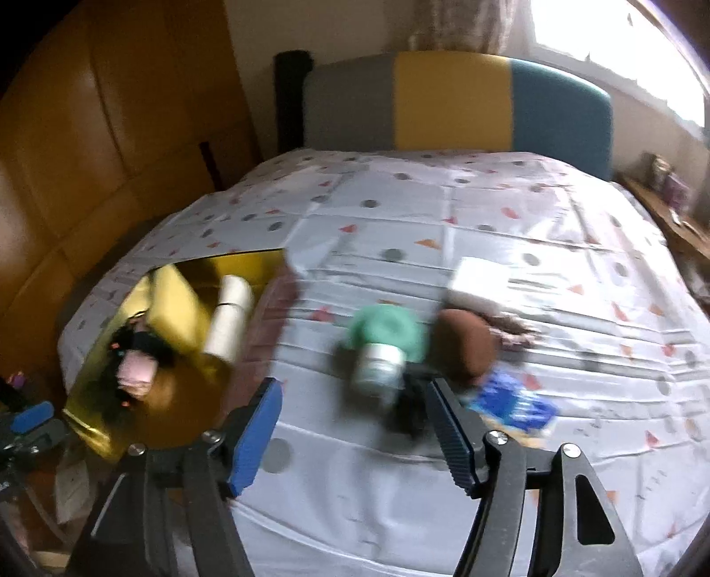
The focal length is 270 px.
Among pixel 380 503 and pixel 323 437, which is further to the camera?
pixel 323 437

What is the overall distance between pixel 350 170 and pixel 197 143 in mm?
914

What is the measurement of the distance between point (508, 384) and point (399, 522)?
0.136 meters

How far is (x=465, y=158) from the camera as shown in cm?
63.6

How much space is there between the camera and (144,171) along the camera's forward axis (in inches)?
29.14

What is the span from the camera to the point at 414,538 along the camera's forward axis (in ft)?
0.460

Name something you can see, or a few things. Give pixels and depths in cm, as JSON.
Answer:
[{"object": "blue packet", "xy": [515, 404], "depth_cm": 17.7}, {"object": "patterned tablecloth", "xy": [444, 212], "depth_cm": 43.3}, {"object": "green-topped sponge applicator", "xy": [383, 340], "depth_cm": 22.6}, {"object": "brown puff", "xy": [467, 346], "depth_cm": 20.8}]

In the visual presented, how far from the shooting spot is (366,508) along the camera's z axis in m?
0.162

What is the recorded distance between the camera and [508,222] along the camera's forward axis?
387mm

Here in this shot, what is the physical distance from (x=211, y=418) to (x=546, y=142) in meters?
1.006

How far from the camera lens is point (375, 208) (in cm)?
45.9

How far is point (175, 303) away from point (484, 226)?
0.450 meters

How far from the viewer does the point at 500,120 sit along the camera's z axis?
1.935ft

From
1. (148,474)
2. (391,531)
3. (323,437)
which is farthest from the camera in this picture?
(323,437)

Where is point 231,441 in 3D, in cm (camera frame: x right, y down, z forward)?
(-3.6, 4.0, 6.9)

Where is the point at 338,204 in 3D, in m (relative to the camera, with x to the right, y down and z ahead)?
(-0.028, -0.194, 0.481)

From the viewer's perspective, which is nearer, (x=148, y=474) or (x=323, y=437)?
(x=148, y=474)

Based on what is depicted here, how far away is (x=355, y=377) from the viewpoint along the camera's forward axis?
8.52 inches
